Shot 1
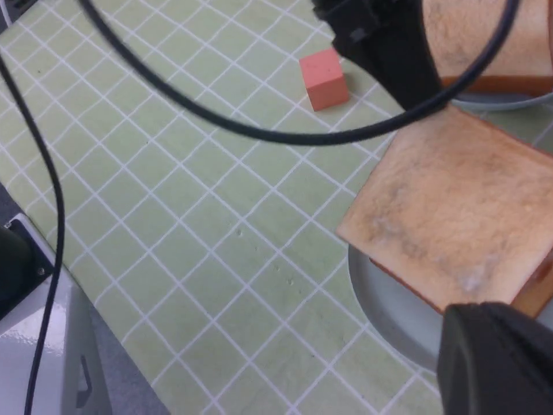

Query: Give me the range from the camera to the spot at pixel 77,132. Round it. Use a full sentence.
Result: The spot at pixel 77,132 has a depth from the camera of 57 cm.
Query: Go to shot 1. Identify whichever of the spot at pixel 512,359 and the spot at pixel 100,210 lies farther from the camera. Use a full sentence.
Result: Of the spot at pixel 512,359 and the spot at pixel 100,210, the one with the larger depth is the spot at pixel 100,210.
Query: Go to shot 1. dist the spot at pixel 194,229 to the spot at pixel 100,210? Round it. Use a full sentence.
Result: As the crow flies, the spot at pixel 194,229 to the spot at pixel 100,210 is 11 cm.
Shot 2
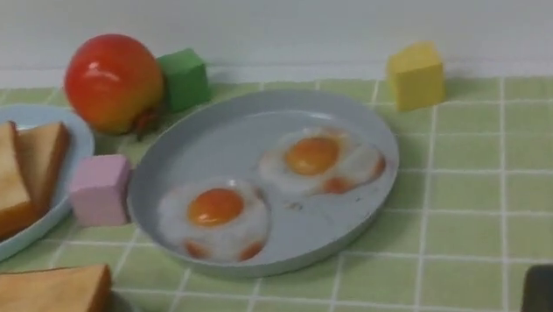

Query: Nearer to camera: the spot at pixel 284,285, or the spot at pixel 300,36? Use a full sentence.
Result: Of the spot at pixel 284,285 and the spot at pixel 300,36, the camera is closer to the spot at pixel 284,285.
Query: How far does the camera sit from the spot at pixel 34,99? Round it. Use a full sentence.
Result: The spot at pixel 34,99 lies at roughly 70 cm from the camera.
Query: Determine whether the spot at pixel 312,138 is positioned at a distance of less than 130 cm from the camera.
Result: yes
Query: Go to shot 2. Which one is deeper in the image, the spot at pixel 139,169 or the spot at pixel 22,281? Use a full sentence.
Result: Of the spot at pixel 22,281 and the spot at pixel 139,169, the one with the larger depth is the spot at pixel 139,169.
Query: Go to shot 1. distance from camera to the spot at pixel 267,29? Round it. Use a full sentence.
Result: The z-distance from the camera to the spot at pixel 267,29 is 56 cm.
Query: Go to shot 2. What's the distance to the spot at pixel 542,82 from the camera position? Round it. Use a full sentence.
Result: The camera's distance to the spot at pixel 542,82 comes out to 60 cm.
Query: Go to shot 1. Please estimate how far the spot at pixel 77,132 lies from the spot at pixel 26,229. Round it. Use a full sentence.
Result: In the real scene, the spot at pixel 77,132 and the spot at pixel 26,229 are separated by 12 cm, point to point.
